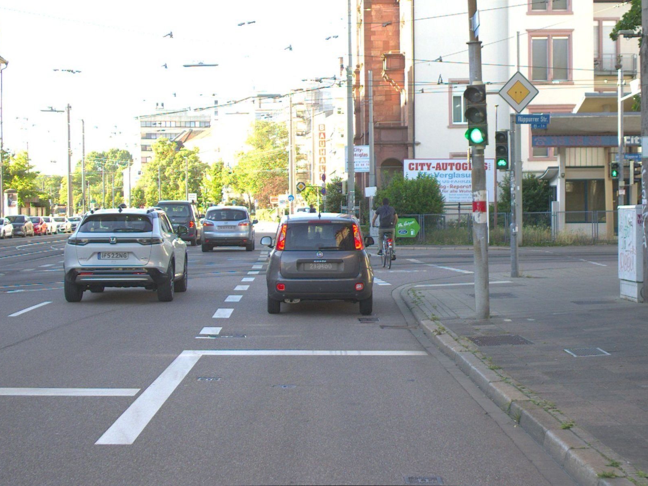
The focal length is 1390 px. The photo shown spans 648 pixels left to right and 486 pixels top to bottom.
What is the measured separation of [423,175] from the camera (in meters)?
65.4

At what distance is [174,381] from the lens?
1292 cm

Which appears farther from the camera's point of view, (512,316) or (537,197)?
(537,197)

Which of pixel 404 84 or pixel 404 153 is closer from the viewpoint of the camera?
pixel 404 153

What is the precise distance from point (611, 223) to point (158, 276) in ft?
148

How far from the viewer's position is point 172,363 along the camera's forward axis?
14573mm

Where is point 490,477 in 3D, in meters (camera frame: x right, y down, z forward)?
(1.00, 1.40, 8.33)

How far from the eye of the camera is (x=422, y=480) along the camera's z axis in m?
8.10

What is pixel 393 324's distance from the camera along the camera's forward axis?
19.5m

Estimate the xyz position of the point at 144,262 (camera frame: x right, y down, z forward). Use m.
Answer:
(-2.85, 0.31, 22.02)

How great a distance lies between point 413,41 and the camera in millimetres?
77362

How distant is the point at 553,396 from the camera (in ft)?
36.0

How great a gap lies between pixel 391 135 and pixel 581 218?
12.5 metres

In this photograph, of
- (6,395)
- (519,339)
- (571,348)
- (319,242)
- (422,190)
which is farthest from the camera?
(422,190)

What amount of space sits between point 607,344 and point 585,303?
5.80 m

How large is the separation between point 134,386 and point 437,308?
9494 mm

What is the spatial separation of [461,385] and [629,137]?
42.2m

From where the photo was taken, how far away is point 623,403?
10372 millimetres

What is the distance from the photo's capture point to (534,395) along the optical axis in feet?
36.7

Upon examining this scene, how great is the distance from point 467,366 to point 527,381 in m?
2.42

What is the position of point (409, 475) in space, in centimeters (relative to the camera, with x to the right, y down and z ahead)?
(52, 140, 840)

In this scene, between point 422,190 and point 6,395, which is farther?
point 422,190

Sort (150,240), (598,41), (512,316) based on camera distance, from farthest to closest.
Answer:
(598,41), (150,240), (512,316)
